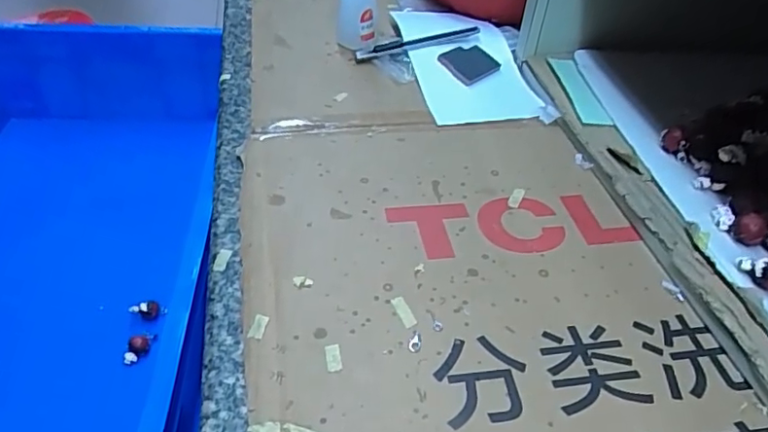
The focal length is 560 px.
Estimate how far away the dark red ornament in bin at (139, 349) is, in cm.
56.5
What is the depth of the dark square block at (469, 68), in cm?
52.0
